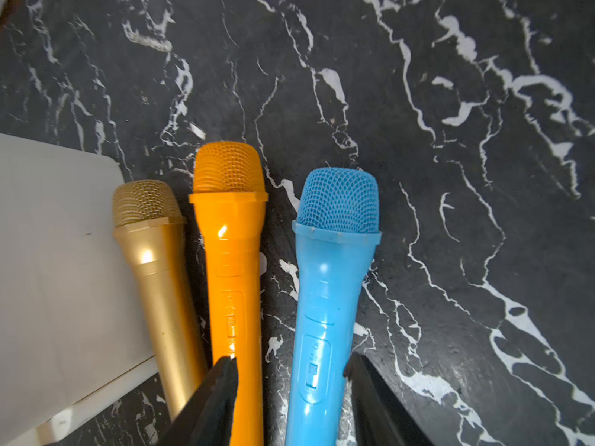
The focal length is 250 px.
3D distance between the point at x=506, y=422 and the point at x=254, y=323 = 6.1 inches
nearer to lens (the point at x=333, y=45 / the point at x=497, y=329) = the point at x=497, y=329
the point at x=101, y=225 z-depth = 7.7 inches
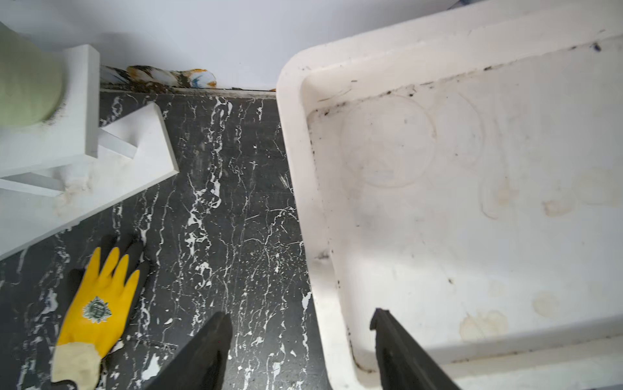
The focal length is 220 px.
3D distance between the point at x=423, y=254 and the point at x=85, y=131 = 15.5 inches
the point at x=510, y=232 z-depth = 5.7 inches
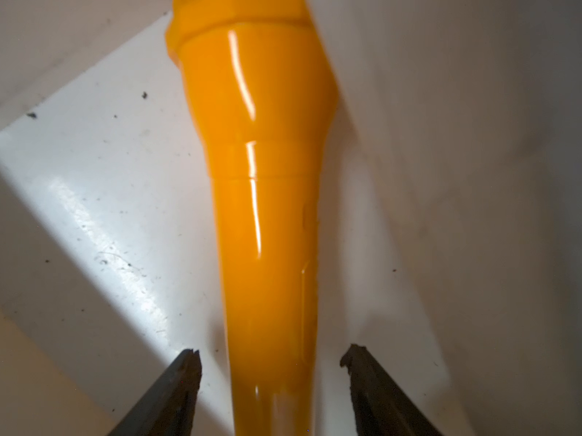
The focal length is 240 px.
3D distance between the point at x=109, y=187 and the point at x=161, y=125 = 1.3 inches
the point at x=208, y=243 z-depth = 4.3 inches
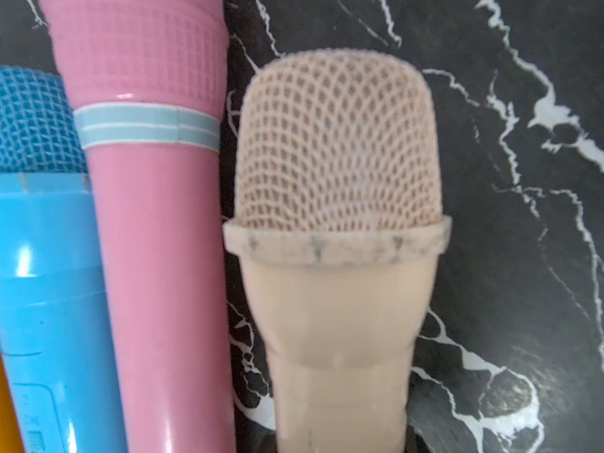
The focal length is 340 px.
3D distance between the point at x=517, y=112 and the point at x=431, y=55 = 1.2 inches
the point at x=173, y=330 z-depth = 3.9 inches
